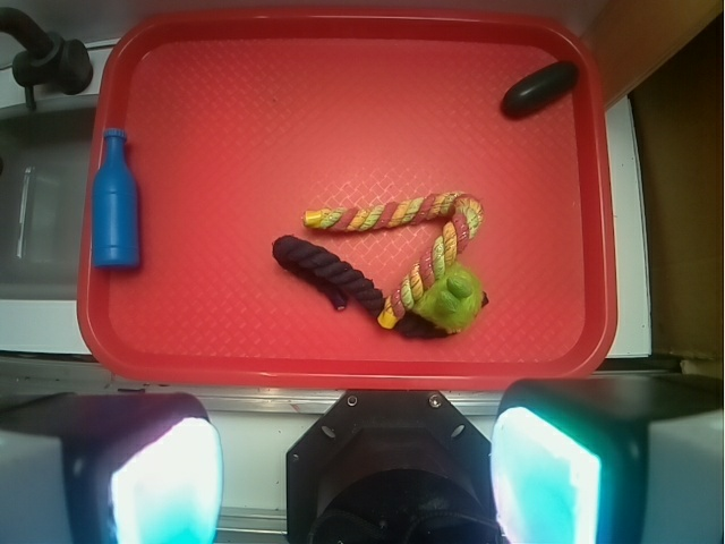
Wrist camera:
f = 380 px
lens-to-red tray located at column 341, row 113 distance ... 0.306 m
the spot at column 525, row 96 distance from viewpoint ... 0.289 m
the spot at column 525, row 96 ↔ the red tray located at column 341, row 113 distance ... 0.148 m
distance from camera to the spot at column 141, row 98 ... 0.309 m
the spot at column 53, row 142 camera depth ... 0.320 m
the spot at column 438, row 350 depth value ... 0.289 m
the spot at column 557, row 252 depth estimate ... 0.295 m
